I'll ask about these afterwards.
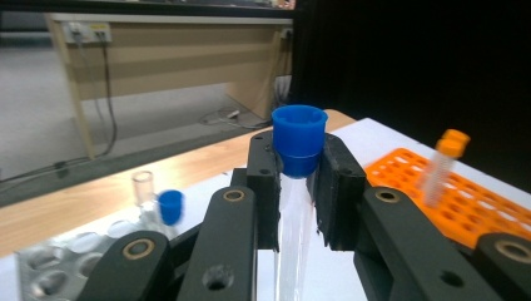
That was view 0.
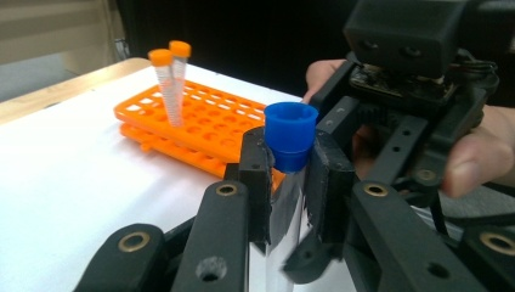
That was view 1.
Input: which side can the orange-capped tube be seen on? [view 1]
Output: left
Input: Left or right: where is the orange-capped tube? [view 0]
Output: right
